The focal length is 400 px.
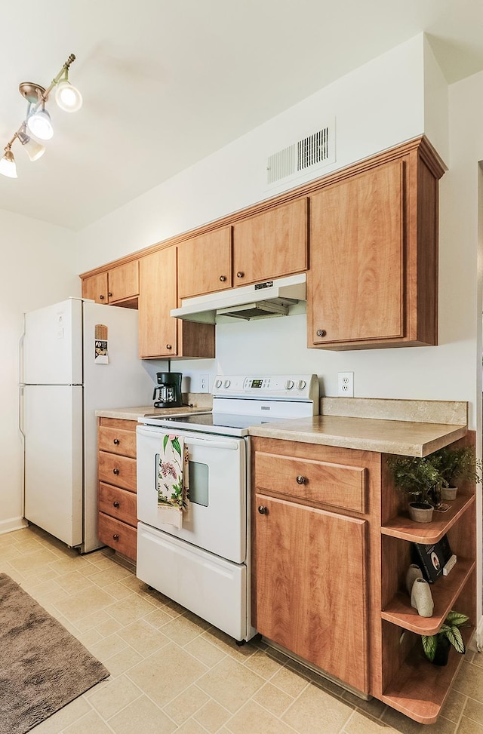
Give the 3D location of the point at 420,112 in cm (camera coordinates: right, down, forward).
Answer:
(72, -102, 160)

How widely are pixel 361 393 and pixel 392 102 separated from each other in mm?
1302

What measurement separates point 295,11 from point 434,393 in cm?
163

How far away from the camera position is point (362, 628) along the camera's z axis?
1353 mm

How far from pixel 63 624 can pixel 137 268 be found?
89.5 inches

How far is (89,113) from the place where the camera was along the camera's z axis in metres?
2.04

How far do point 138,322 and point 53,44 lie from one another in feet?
5.58

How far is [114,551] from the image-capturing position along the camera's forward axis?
2.72 m

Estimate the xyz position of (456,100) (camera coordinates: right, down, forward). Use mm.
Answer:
(969, -1202, 1803)

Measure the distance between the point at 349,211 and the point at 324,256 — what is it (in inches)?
8.7

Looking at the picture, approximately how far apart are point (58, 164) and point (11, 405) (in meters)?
1.85

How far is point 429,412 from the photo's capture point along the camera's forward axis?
1812mm

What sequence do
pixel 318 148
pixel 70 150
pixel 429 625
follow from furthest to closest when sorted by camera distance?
pixel 70 150
pixel 318 148
pixel 429 625

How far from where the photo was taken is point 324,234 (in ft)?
6.20

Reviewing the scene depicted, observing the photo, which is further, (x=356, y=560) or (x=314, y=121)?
(x=314, y=121)

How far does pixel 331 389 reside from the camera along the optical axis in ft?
7.09

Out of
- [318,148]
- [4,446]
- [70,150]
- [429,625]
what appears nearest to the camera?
[429,625]

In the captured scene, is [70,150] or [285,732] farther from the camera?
[70,150]

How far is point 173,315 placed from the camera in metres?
2.51

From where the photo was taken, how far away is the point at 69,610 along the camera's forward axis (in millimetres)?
2039

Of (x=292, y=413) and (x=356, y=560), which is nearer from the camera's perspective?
(x=356, y=560)

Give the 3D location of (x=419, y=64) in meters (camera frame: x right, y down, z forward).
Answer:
(0.71, -1.21, 1.60)

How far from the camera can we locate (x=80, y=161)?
2.50 metres
